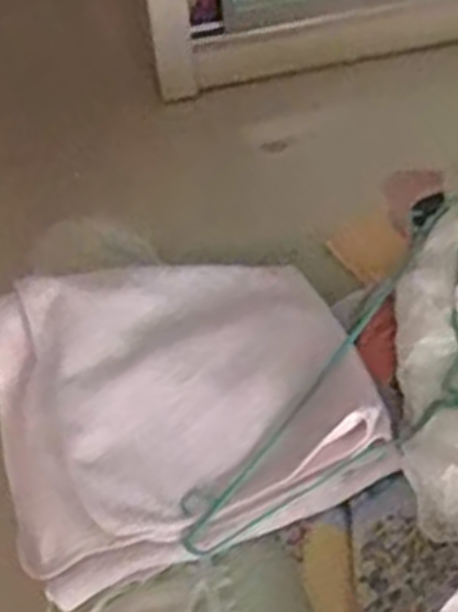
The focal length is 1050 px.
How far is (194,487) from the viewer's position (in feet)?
2.94

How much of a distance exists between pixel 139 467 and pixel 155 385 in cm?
8.8

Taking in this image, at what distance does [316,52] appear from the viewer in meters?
2.14

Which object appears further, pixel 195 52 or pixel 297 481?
pixel 195 52

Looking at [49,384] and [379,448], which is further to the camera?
[49,384]

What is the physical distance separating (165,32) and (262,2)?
187 mm

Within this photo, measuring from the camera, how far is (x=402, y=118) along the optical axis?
228.4 centimetres

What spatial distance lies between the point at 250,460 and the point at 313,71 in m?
1.42

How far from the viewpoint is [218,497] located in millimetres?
885

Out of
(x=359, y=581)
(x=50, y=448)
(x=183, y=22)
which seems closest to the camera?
(x=359, y=581)

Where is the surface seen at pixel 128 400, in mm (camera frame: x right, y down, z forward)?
(-90, 85, 942)

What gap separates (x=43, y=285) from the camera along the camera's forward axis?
3.368 ft

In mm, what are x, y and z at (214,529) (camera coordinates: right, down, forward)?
(-12, 188, 870)

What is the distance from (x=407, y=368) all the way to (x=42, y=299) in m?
0.35

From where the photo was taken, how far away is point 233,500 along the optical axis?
2.883ft

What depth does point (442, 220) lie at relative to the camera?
1.03m

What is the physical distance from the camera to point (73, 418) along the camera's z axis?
3.036ft

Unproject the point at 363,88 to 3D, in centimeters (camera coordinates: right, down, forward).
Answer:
(27.8, -43.9, 222.7)

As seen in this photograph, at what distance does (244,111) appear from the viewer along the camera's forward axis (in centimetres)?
220.2

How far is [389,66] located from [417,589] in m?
1.58

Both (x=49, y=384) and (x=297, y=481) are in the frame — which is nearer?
(x=297, y=481)

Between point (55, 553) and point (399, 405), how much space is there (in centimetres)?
32.6

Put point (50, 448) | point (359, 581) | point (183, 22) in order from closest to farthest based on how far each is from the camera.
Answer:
point (359, 581), point (50, 448), point (183, 22)
